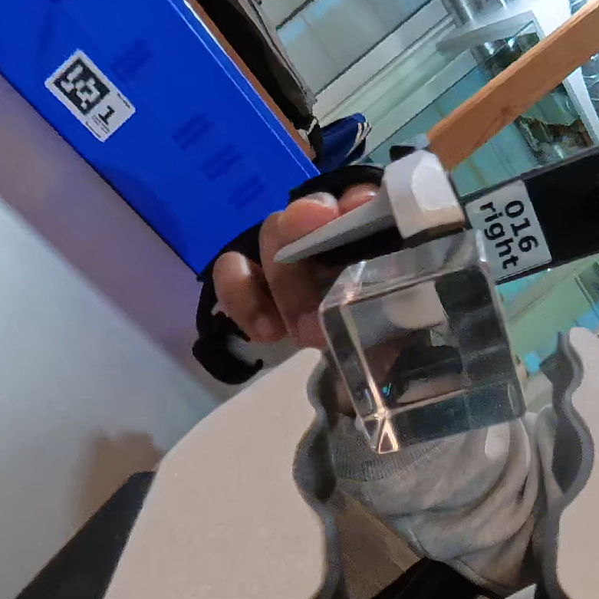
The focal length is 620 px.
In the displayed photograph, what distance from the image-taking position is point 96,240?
364 millimetres

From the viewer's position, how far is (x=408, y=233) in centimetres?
15.1

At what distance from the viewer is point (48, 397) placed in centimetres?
23.0

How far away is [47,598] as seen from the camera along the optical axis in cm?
7.7

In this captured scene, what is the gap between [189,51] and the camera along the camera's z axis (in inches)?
16.18

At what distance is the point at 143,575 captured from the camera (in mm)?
77

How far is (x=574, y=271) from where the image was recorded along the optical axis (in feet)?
13.004
